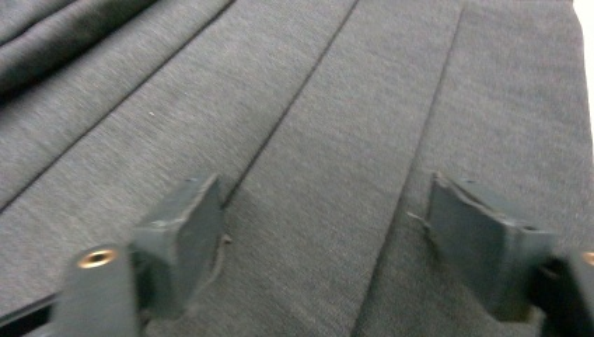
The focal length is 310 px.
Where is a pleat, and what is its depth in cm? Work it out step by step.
Position in the image: (315, 141)
Edge pixels: (268, 145), (400, 192)
Span in pixels = √((400 - 268)² + (192 - 145)²) = 140 px
Real span ≈ 5.2 cm
Depth = focal length × real span / span in pixels = 310 × 5.2 / 140 = 11.5 cm
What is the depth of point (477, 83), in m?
0.13
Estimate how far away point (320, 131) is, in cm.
12.1
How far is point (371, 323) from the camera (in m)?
0.08
